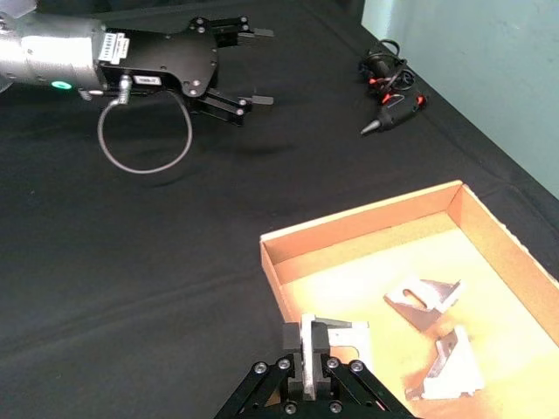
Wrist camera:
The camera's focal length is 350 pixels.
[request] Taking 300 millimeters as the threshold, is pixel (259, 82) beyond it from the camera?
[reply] yes
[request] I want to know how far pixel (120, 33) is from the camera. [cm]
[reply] Pixel (120, 33) sits about 28.8 centimeters away.
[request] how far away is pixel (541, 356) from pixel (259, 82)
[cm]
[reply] About 43.4 centimeters, straight-line.
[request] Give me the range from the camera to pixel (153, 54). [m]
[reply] The camera is 0.290 meters from pixel (153, 54).
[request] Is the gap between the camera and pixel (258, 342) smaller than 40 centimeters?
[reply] yes
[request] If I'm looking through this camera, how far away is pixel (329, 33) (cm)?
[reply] About 58.3 centimeters.
